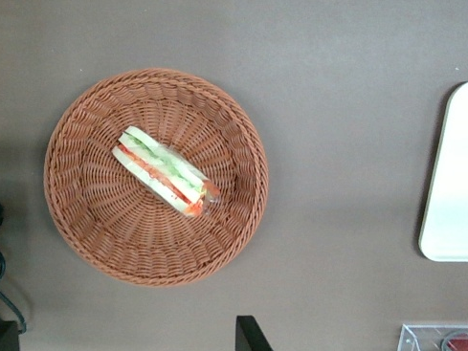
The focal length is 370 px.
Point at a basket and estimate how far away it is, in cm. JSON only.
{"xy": [126, 233], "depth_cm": 54.9}
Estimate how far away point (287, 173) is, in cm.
53.7
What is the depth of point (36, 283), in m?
0.590
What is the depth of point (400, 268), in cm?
57.8
